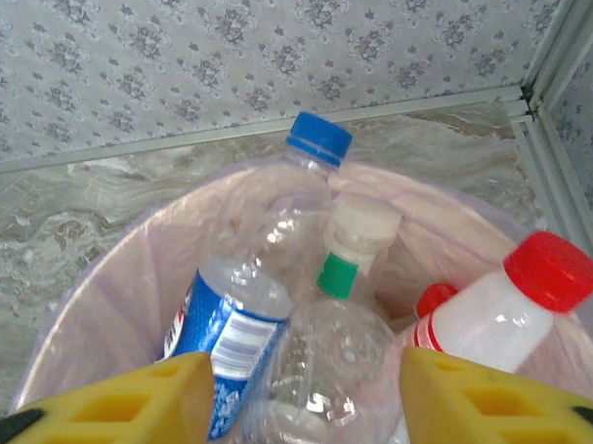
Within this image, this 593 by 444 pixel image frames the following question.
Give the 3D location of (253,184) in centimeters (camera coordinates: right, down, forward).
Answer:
(-2.4, -2.1, 21.8)

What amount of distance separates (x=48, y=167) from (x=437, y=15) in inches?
25.84

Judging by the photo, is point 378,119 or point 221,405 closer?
point 221,405

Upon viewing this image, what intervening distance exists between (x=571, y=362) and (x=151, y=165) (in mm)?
602

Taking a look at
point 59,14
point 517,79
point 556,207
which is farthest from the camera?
point 517,79

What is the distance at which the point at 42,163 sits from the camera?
0.676 m

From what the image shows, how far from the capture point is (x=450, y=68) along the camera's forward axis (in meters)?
0.554

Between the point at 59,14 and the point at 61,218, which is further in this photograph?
the point at 61,218

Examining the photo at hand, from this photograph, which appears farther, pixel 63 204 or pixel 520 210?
pixel 63 204

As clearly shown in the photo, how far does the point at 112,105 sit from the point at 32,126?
152mm

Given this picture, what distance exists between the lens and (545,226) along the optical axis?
467 millimetres

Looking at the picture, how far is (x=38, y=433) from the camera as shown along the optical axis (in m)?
0.057

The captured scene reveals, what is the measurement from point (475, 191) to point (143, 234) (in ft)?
1.438

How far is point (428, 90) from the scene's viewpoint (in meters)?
0.592

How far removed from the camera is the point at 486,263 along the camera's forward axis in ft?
0.611

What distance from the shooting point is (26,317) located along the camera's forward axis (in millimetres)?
543

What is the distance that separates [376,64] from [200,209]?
1.398 feet

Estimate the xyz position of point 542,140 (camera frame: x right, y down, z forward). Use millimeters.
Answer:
(364, -121, 553)

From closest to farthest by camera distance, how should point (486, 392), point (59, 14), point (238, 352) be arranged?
point (486, 392) → point (238, 352) → point (59, 14)

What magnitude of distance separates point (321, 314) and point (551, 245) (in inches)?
4.03

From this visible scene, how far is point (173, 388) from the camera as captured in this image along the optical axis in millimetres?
71

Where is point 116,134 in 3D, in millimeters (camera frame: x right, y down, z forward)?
(-307, -150, 655)

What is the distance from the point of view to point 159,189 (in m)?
0.598
